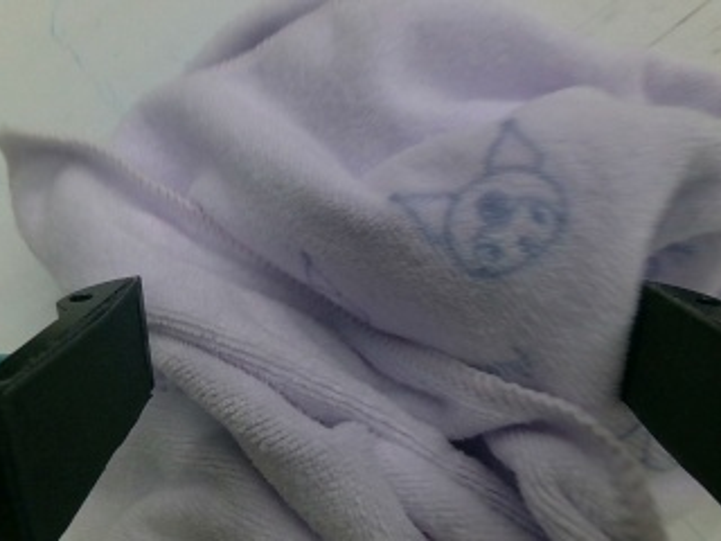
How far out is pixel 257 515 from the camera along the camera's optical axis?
4.12 inches

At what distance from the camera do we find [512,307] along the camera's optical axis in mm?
90

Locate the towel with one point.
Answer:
(397, 280)

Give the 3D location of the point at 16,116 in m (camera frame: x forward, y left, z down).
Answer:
(0.193, 0.142, -0.064)

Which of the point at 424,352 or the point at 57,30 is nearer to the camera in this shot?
the point at 424,352

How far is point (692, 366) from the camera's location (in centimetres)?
7.7

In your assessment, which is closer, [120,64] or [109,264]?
[109,264]

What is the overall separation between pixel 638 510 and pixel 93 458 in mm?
92

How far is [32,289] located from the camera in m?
0.166

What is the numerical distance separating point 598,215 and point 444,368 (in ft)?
0.132

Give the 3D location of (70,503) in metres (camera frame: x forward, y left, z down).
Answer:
(0.064, 0.040, 0.032)

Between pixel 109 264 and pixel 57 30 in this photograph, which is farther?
pixel 57 30

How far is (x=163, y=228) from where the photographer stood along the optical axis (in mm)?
112

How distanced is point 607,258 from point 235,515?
92 millimetres

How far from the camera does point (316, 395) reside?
4.05 inches

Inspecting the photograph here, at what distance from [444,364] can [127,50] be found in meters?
0.194

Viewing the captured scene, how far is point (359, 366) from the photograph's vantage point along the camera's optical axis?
109 millimetres

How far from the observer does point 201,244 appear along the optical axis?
0.113 meters
